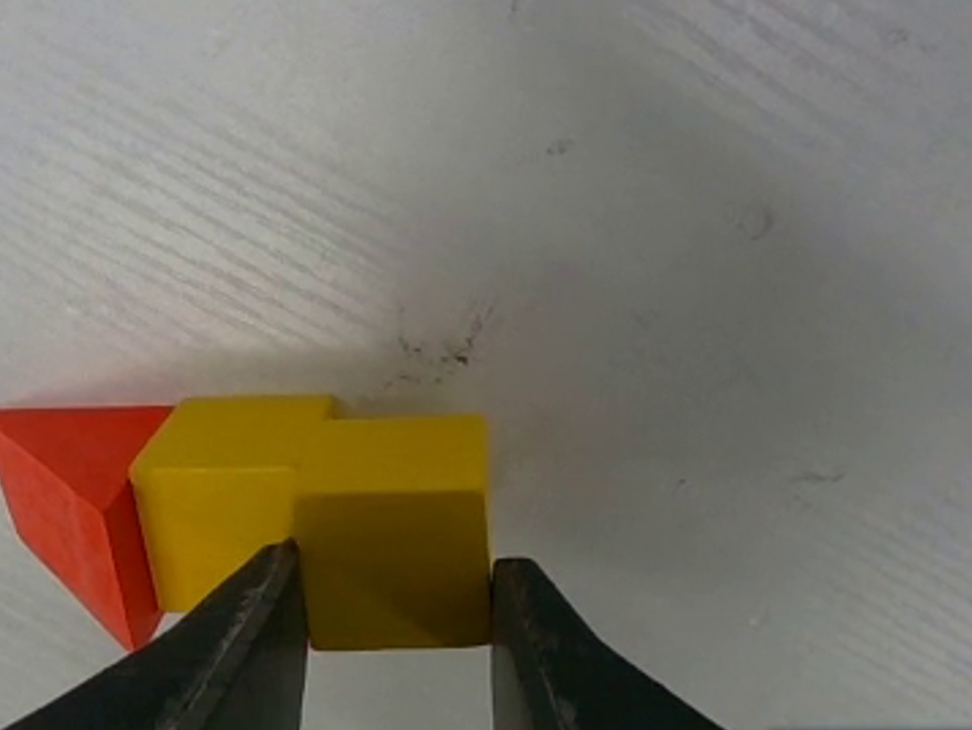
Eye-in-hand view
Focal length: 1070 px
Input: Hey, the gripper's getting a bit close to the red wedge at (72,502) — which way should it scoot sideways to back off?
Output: right
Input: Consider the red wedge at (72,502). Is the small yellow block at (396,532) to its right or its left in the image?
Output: right
